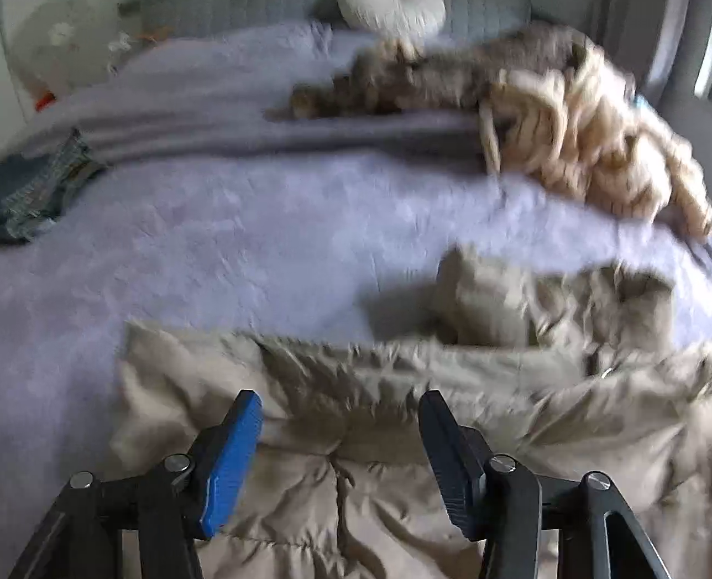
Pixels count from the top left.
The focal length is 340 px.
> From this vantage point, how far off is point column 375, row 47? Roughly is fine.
around 37 cm
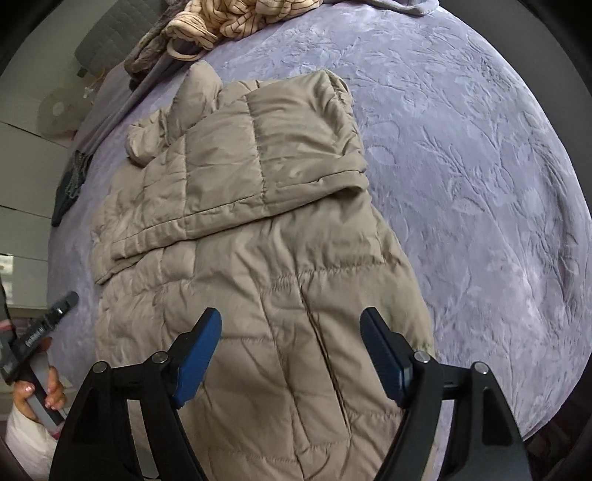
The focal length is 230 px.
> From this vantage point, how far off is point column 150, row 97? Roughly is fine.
around 43 cm
